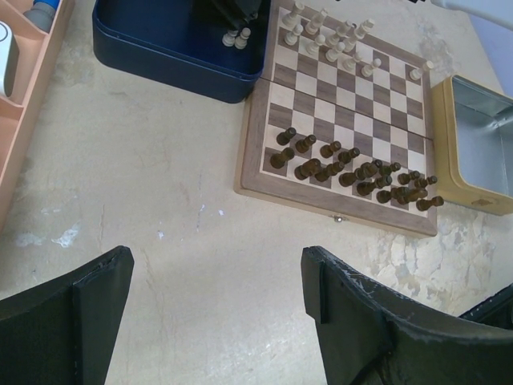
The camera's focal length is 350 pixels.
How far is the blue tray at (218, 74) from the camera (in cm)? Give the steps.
True span ≈ 19.2 cm
Opposite edges: (94, 51), (264, 51)
Span in the image = 264 − 94 = 170 px
Distance from the camera = focal length × true span / span in the image = 350 × 19.2 / 170 = 39.5 cm
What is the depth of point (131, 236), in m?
0.35
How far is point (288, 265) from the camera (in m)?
0.40
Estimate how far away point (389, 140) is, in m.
0.47
